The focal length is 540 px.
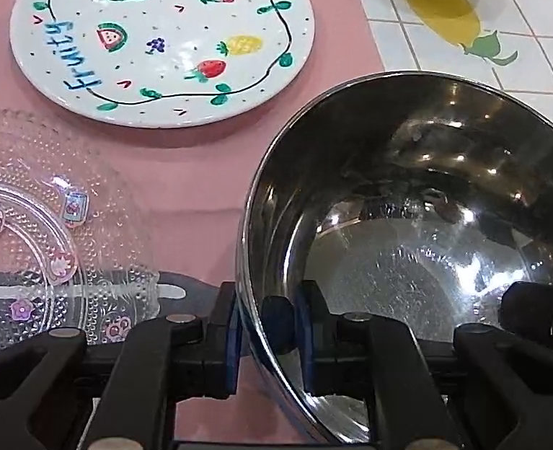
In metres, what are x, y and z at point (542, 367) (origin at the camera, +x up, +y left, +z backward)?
(-0.025, -0.045, -0.082)

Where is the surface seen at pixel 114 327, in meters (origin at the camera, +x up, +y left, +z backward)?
(-0.037, 0.056, -0.180)

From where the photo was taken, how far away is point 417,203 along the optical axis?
0.192 metres

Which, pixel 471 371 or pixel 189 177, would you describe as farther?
pixel 189 177

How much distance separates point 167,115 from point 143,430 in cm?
16.7

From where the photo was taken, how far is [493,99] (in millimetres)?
172

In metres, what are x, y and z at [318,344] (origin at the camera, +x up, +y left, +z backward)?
(-0.024, -0.008, -0.106)

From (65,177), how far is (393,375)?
16.1 centimetres

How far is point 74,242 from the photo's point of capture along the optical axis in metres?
0.191

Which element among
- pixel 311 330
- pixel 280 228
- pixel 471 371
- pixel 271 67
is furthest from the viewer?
pixel 271 67

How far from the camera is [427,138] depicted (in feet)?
0.604

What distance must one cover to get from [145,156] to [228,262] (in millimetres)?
56

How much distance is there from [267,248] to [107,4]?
0.169 m

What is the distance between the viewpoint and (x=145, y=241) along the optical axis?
0.196m

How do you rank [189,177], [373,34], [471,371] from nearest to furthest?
[471,371] < [189,177] < [373,34]

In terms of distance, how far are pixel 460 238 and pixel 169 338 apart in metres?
0.127

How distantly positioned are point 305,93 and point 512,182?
0.355ft

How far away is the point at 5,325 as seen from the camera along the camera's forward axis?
173 mm

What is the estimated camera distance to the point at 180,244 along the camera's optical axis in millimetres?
201

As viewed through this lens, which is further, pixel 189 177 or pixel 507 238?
pixel 189 177

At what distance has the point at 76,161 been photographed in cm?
20.6

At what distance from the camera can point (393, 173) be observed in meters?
0.189

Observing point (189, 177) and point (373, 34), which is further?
point (373, 34)
